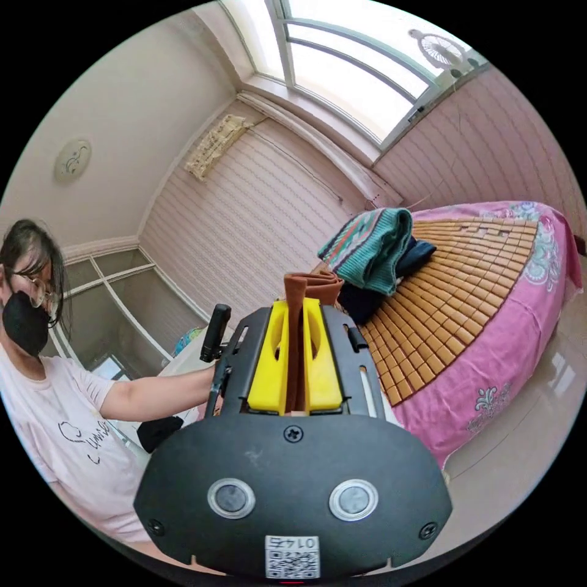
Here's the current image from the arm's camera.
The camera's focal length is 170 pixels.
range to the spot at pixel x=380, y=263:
451 mm
